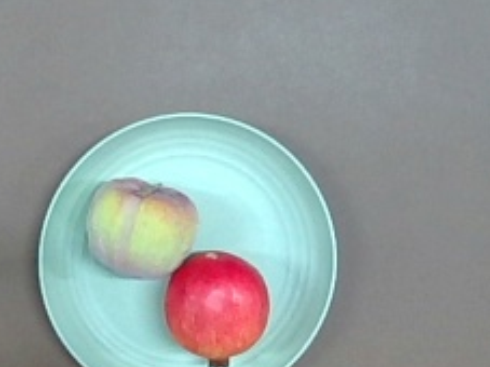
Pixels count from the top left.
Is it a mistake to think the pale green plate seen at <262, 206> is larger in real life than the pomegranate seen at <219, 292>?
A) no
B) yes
A
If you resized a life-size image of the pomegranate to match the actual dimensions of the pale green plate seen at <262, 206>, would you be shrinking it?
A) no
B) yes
A
